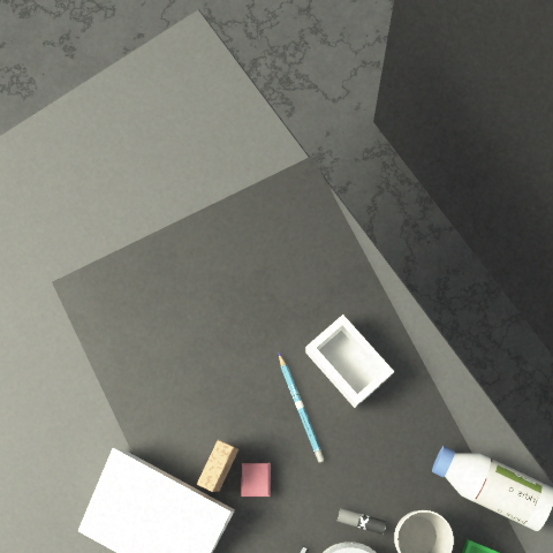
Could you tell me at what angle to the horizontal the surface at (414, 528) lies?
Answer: 0°
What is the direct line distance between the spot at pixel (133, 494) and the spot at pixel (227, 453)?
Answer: 11.1 cm
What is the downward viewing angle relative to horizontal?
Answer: 78°
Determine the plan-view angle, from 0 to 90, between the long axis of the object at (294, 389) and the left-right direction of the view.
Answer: 69°
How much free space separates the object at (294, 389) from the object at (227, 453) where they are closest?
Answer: 7.4 cm
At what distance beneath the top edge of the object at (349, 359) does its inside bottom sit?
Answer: 3.9 cm
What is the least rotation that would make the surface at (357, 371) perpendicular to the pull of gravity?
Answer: 0°
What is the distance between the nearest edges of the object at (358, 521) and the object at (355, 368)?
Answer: 10.6 cm
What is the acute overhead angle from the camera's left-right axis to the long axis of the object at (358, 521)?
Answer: 17°
